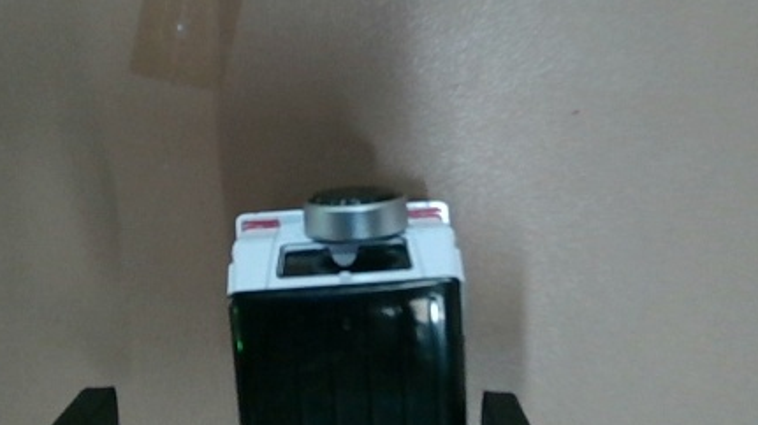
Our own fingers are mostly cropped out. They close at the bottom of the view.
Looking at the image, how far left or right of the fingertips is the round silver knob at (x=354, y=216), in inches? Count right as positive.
0.4
